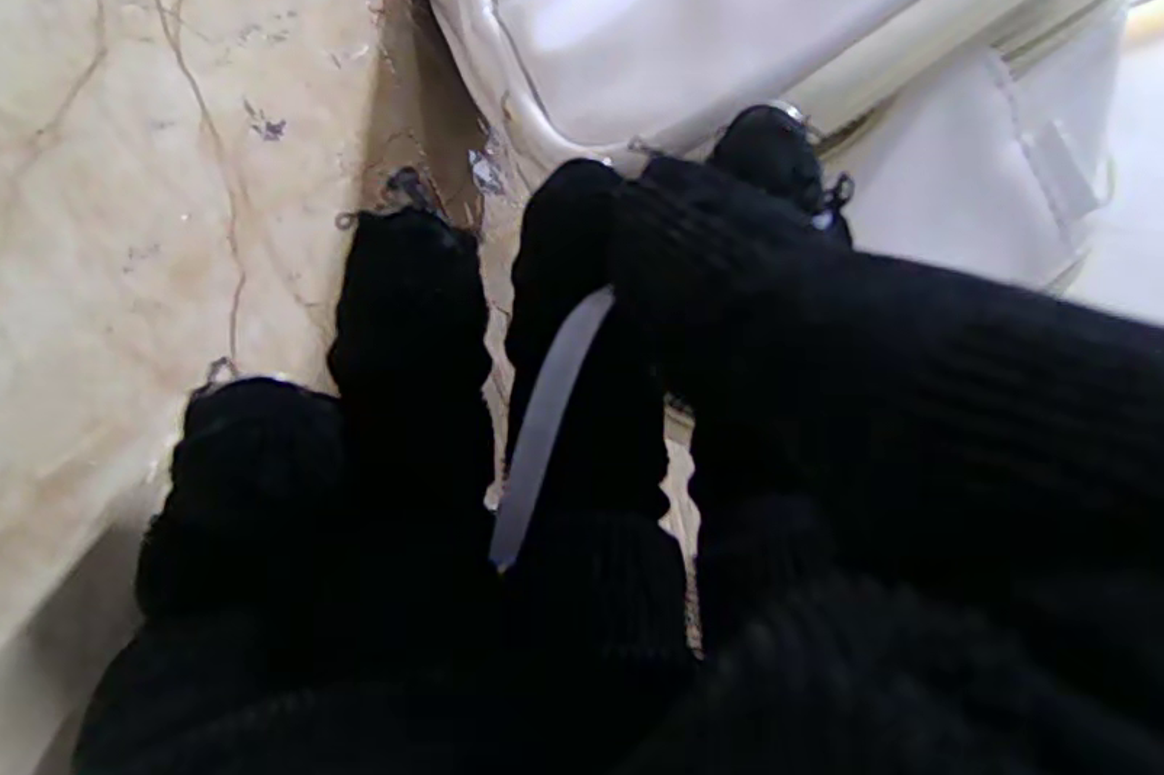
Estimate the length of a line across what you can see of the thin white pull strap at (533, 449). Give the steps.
Real size ≈ 3.6 cm
Edge pixels: (492, 560), (592, 293)
Size in pixels = √((592 − 492)² + (560 − 293)²) = 285 px
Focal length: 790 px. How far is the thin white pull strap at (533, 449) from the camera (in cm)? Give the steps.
Distance = focal length × real size ÷ size in pixels = 790 × 3.6 ÷ 285 = 10.0 cm
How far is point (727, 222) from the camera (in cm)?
7.4
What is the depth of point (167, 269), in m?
0.133
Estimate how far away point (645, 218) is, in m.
0.080
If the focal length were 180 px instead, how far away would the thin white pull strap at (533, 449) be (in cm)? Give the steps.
Distance = focal length × real size ÷ size in pixels = 180 × 3.6 ÷ 285 = 2.3 cm
